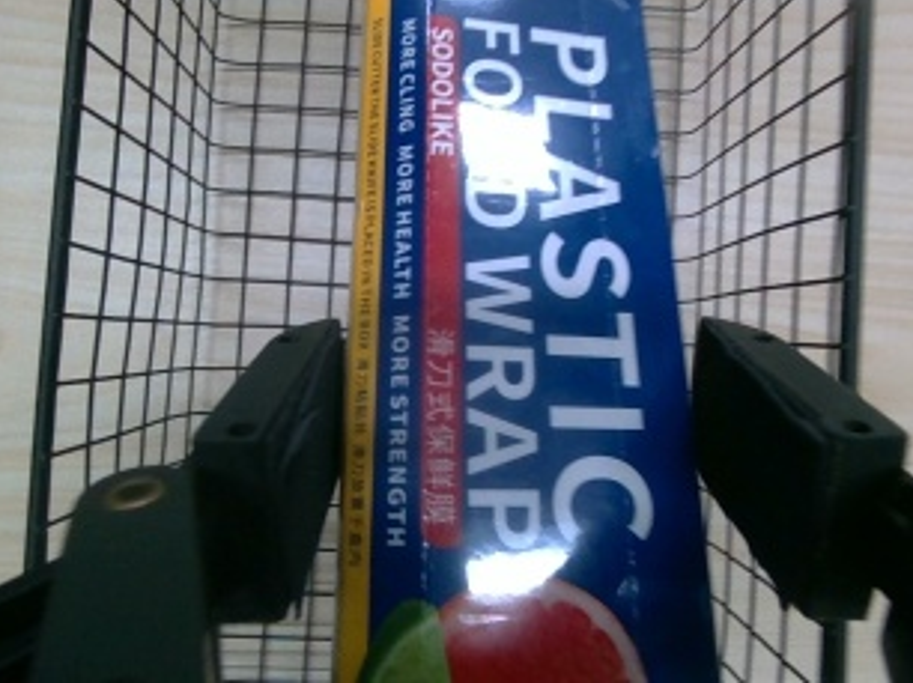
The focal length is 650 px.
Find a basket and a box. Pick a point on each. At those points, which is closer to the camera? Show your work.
Basket: pixel (198, 257), depth ~ 19.0 cm
Box: pixel (523, 559), depth ~ 7.1 cm
Depths: 7.1 < 19.0
Closer: box
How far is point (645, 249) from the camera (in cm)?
8.6
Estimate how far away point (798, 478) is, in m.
0.070
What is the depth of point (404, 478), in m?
0.074
